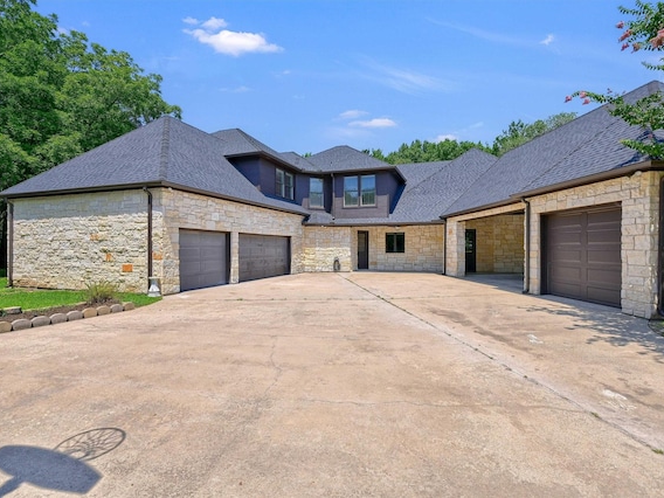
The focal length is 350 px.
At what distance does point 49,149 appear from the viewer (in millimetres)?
18588

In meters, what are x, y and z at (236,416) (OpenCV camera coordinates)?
(-0.92, 1.63, 3.47)

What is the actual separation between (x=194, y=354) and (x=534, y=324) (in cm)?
667

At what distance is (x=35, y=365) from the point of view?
200 inches

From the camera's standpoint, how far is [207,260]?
1418 cm

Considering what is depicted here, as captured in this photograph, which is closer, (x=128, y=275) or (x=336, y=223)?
(x=128, y=275)

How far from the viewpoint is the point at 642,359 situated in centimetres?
513

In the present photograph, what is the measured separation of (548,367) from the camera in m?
4.79

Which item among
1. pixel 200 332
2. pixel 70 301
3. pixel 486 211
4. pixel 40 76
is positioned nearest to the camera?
pixel 200 332

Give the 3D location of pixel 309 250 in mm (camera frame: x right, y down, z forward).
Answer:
(-1368, 106, 21627)

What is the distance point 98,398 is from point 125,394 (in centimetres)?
26

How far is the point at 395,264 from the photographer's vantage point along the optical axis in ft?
71.3

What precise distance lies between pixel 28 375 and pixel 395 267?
61.6 ft

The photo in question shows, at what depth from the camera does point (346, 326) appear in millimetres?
7327

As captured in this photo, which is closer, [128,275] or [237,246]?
[128,275]

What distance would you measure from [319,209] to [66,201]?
13174mm

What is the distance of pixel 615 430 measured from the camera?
3.15 meters

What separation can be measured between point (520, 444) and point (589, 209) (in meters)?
8.93

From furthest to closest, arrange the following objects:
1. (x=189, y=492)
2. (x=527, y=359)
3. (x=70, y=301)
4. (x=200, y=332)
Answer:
(x=70, y=301) → (x=200, y=332) → (x=527, y=359) → (x=189, y=492)

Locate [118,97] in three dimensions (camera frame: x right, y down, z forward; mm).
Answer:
(-13156, -9354, 22153)

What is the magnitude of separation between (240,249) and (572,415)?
14.2 meters

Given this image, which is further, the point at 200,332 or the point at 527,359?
the point at 200,332

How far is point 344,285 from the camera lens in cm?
1472
